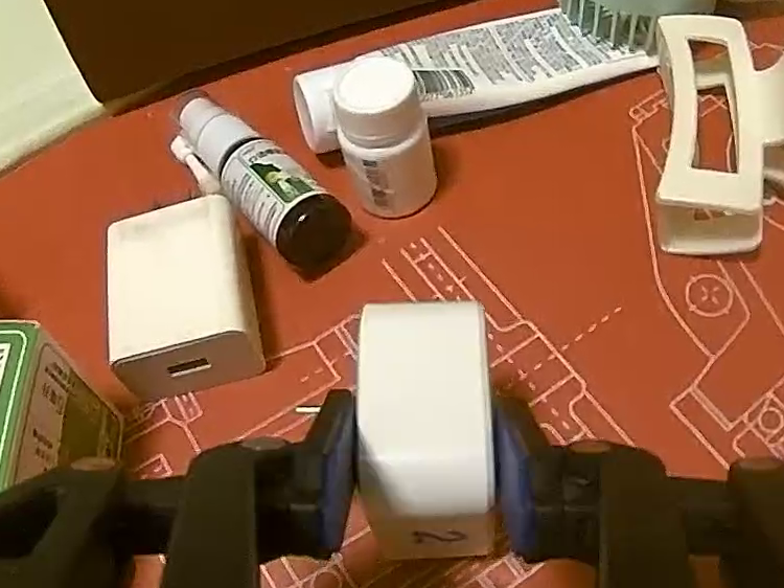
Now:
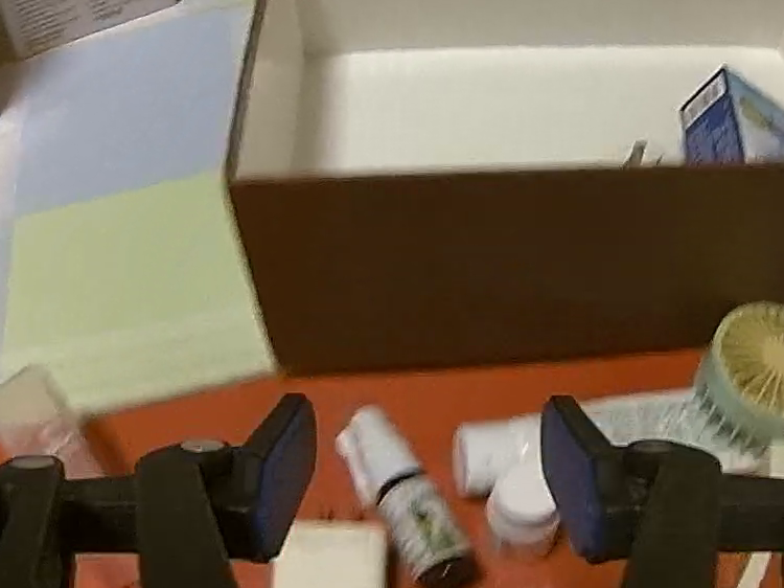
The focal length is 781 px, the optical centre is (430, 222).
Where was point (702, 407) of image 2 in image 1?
[572, 14]
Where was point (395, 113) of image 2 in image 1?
out of view
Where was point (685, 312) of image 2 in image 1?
out of view
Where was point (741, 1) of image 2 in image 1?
out of view
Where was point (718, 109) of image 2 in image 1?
out of view
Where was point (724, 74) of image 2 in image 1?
out of view
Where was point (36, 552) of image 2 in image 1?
on the gripper
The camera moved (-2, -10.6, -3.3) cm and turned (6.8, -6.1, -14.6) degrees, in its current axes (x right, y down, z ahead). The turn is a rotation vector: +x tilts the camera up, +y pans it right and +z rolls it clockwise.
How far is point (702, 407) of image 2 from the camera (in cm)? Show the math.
In image 1: (572, 14)
Lens distortion: too large to triangulate
Depth ≈ 31.6 cm
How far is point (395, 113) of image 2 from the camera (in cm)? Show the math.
In image 1: out of view, so can't triangulate
Depth ≈ 46.6 cm
